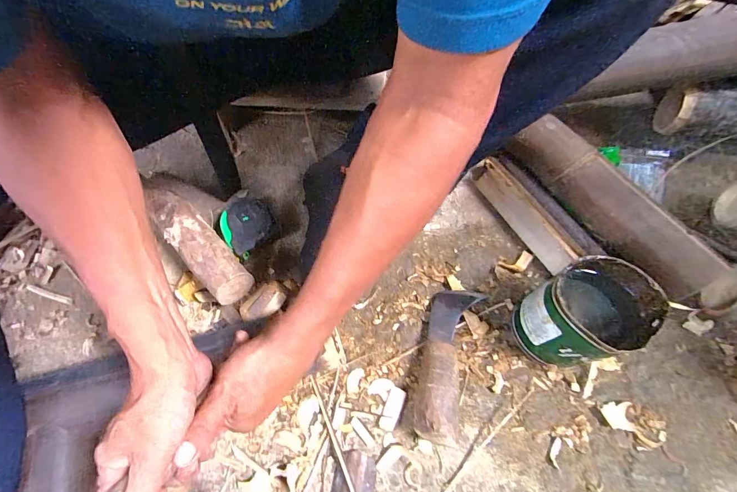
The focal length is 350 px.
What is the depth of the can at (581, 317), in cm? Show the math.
Edge pixels: (512, 330), (664, 292)
Real span ≈ 18.3 cm
Apparent span = √((664 - 512)² + (330 - 292)²) = 157 px
Distance from the camera = focal length · real span / apparent span = 350 · 18.3 / 157 = 40.8 cm
